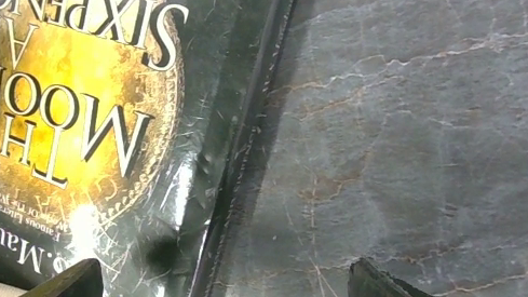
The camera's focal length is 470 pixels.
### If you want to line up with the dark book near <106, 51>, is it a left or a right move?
Left, as far as I can tell.

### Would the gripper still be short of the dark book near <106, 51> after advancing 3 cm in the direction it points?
yes

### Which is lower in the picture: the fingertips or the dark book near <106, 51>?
In the picture, the fingertips appear lower than the dark book near <106, 51>.

